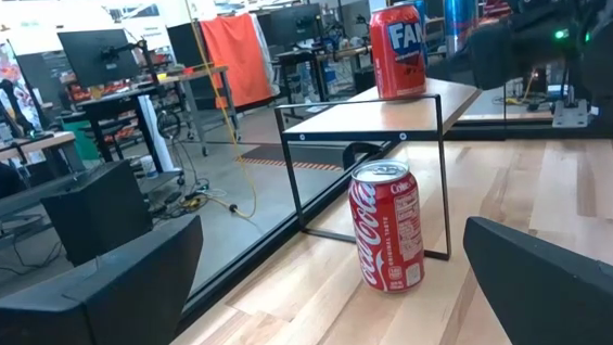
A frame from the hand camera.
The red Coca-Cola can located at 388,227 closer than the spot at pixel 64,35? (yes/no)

Yes

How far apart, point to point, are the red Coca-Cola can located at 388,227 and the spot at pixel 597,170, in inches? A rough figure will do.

Somewhere around 15 in.

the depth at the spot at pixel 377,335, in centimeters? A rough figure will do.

Looks like 31 cm.

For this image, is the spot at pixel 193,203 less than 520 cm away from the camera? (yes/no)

Yes

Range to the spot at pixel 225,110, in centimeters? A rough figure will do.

The spot at pixel 225,110 sits about 519 cm away.

